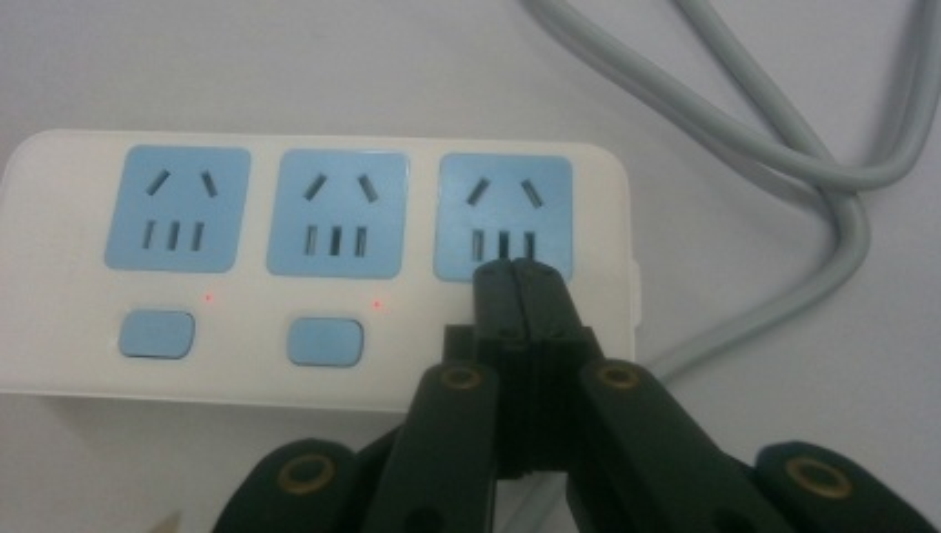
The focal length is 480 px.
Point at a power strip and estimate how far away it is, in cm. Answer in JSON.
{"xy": [236, 269], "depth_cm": 12.0}
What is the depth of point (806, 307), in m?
0.14
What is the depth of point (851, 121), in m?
0.16
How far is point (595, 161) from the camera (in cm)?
12.6
